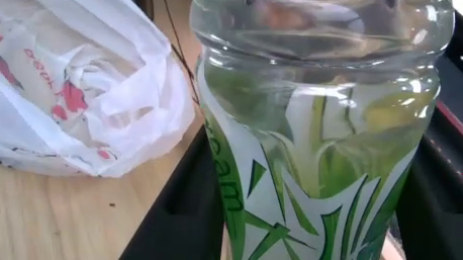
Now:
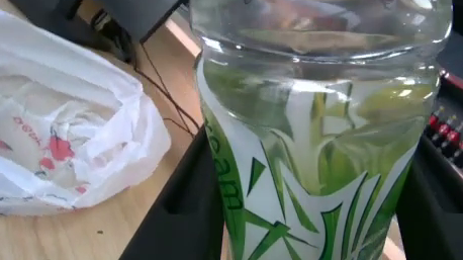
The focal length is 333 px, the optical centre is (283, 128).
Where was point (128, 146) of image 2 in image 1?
[155, 112]
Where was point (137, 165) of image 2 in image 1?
[168, 137]
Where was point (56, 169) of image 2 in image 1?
[68, 121]
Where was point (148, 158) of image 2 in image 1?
[177, 131]
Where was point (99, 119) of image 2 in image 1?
[115, 72]
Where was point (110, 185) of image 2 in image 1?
[139, 156]
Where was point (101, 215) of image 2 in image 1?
[113, 186]
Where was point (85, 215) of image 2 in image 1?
[98, 183]
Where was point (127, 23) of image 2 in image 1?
out of view
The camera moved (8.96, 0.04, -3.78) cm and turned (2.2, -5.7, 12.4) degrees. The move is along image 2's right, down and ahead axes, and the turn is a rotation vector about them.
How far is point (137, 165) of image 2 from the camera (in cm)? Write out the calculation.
Match in image 1: (168, 137)
Lens distortion: small
Corrected for the turn = (168, 137) rotated by (-2.2, 5.7, -12.4) degrees = (209, 170)
Shift in x = 209 − 137 = 72 px
Pixels from centre = 209 − 283 = -74 px
Depth = (focal length × move right − pixels from centre × move ahead) ÷ shift = (333 × 8.96 − (-74) × (-3.78)) ÷ 72 = (2983.68 − 279.72) ÷ 72 = 2703.96 ÷ 72 = 37.6 cm
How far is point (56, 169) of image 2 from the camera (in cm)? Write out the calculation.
Match in image 1: (68, 121)
Lens distortion: small
Corrected for the turn = (68, 121) rotated by (-2.2, 5.7, -12.4) degrees = (116, 174)
Shift in x = 116 − 56 = 60 px
Pixels from centre = 116 − 283 = -167 px
Depth = (focal length × move right − pixels from centre × move ahead) ÷ shift = (333 × 8.96 − (-167) × (-3.78)) ÷ 60 = (2983.68 − 631.26) ÷ 60 = 2352.42 ÷ 60 = 39.2 cm
